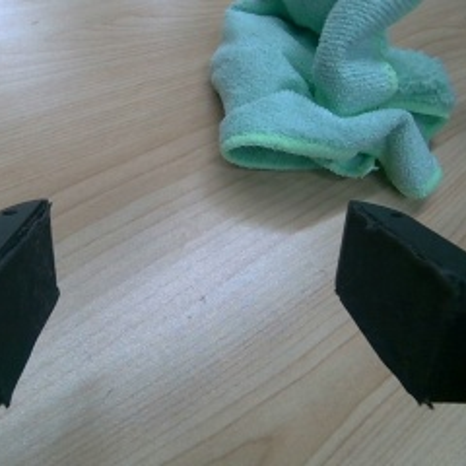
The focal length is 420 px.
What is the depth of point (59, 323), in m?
0.158
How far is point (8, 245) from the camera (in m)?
0.083
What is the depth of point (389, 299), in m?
0.087
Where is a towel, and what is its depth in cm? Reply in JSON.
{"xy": [338, 101], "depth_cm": 18.3}
